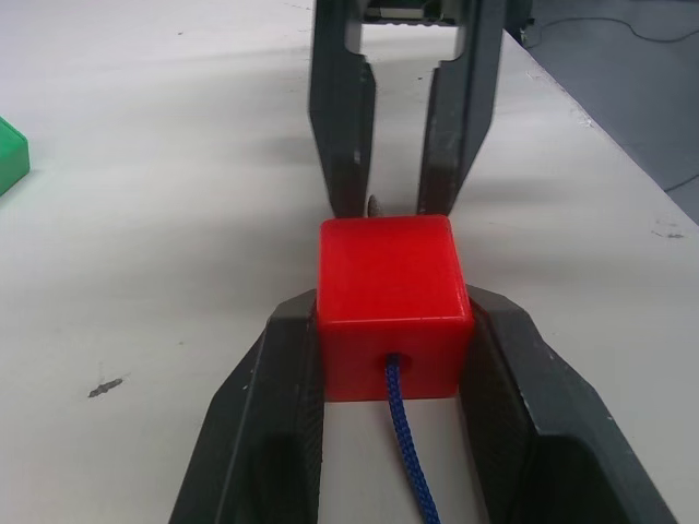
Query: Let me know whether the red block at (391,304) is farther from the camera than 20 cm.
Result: No
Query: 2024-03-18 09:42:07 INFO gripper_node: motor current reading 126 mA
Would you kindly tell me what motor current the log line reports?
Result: The log line reports a motor current of 126 mA.
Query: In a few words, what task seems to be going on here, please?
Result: Threading a bead onto a string
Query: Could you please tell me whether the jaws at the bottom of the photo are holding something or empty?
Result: The jaws at the bottom are holding a red block.
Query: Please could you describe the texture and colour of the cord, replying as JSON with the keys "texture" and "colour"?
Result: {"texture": "braided", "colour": "blue"}
